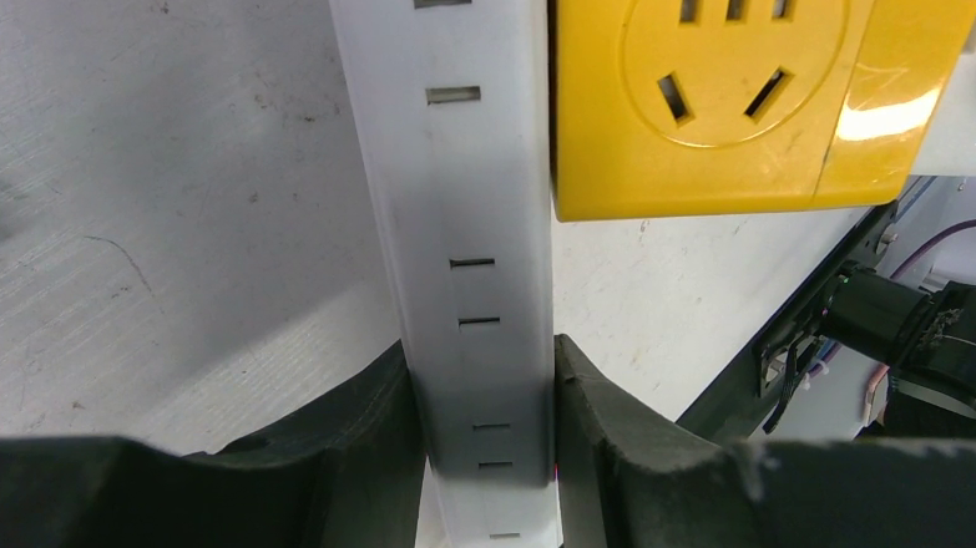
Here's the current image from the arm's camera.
To narrow the gap between the yellow cube adapter and the white slotted bar by nudging only the white slotted bar, which side of the white slotted bar do you touch, right or left, in the camera's view?
left
If I exchange the positions of the yellow cube adapter and the white slotted bar, which way does the white slotted bar travel in this photo, right or left?
right
